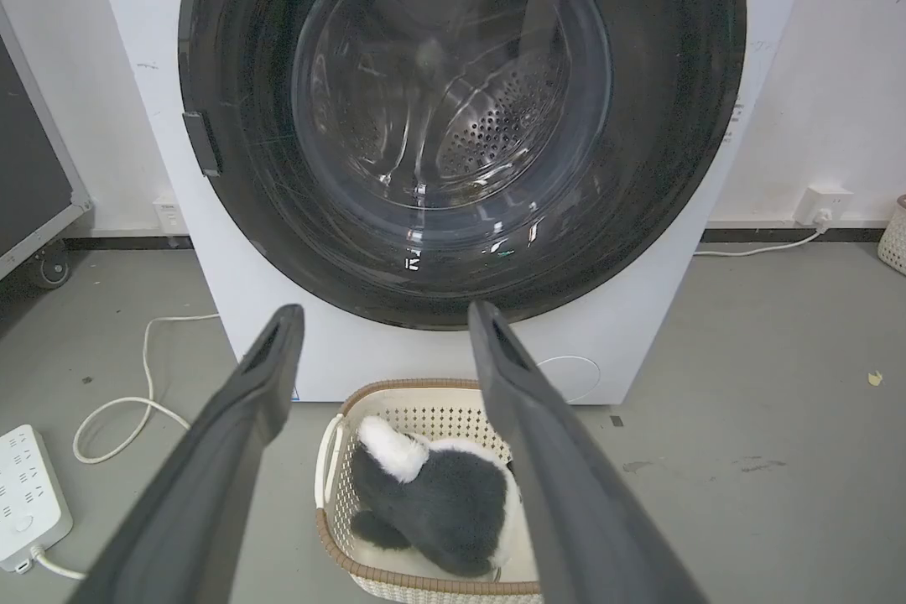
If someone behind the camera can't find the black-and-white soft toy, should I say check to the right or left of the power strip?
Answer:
right
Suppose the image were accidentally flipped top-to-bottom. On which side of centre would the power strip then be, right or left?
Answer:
left
